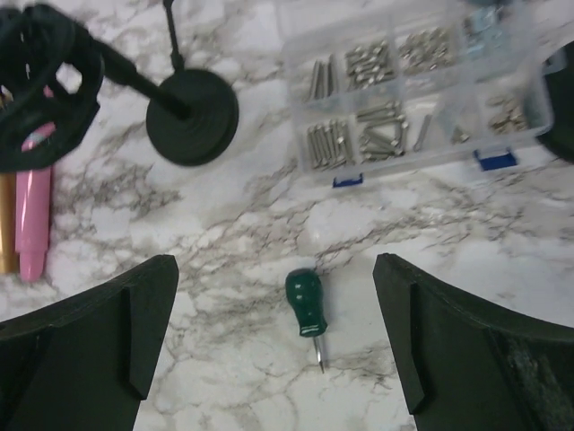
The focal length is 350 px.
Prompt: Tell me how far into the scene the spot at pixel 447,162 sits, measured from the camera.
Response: Looking through the camera, the spot at pixel 447,162 is about 315 mm away.

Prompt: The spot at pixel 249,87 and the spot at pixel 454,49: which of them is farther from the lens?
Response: Looking at the spot at pixel 249,87 and the spot at pixel 454,49, the one further back is the spot at pixel 249,87.

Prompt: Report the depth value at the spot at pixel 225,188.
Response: The spot at pixel 225,188 appears at a camera distance of 374 mm.

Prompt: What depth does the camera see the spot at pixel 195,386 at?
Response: The estimated depth of the spot at pixel 195,386 from the camera is 365 mm.

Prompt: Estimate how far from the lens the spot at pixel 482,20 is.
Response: The estimated depth of the spot at pixel 482,20 from the camera is 308 mm.

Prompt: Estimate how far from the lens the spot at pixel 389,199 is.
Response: Measured from the camera, the spot at pixel 389,199 is 326 mm away.

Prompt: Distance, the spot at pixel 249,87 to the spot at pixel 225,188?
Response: distance from the spot at pixel 249,87 to the spot at pixel 225,188 is roughly 111 mm

